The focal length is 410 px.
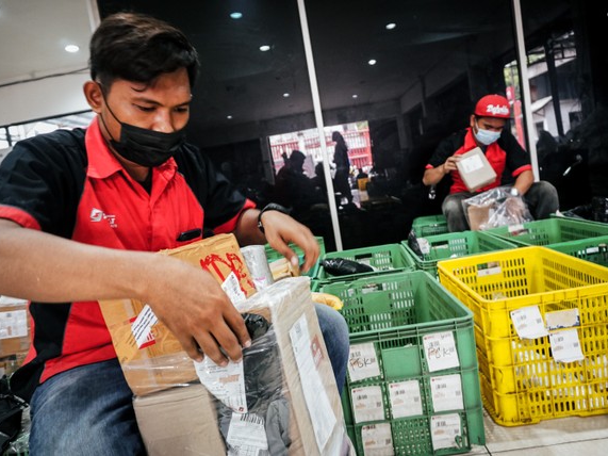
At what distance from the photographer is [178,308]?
637 millimetres

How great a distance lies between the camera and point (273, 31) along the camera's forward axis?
353cm

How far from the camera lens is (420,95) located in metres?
3.61

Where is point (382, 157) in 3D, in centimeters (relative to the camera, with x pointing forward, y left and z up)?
(367, -70, 63)

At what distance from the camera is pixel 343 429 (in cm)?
97

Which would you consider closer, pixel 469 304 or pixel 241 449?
pixel 241 449

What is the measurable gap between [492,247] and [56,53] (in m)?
4.32

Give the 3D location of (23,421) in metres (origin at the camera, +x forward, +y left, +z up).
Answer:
(1.57, 1.08, -0.74)

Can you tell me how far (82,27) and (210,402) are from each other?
4.17m

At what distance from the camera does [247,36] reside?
354 centimetres

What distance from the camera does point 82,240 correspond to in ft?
3.14

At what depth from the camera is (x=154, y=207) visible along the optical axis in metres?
1.08

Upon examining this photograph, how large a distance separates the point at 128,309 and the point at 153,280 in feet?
0.69

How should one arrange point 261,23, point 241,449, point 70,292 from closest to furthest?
1. point 70,292
2. point 241,449
3. point 261,23

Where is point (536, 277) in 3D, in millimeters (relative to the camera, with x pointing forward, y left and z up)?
(1902, -1071, -229)

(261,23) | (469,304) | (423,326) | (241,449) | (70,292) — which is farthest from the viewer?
(261,23)

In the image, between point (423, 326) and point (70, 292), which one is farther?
point (423, 326)

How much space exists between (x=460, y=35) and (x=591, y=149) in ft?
4.97

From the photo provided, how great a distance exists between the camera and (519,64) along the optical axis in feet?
11.7

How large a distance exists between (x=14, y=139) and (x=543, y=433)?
4955 mm

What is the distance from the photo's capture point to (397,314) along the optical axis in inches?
75.9

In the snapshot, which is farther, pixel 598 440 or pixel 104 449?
pixel 598 440

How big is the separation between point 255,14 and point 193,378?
11.4 feet
